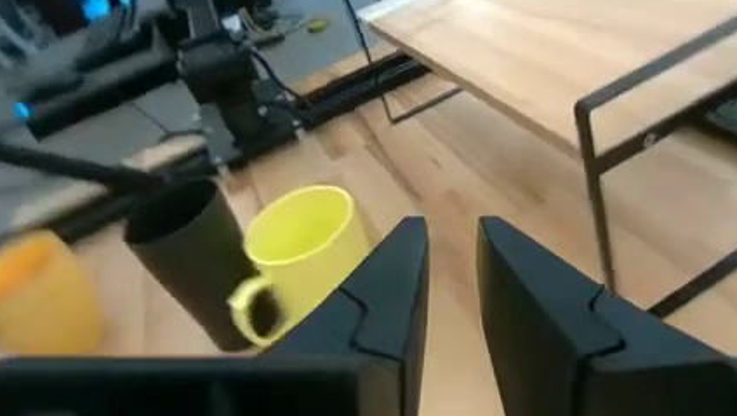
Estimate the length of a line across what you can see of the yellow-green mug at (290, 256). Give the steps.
Real size ~ 12.1 cm
Endpoints: (233, 314), (350, 197)
Size in pixels = sqrt((350 - 233)**2 + (314 - 197)**2) = 165 px
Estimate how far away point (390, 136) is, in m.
0.686
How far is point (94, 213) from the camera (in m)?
0.713
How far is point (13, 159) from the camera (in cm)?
62.8
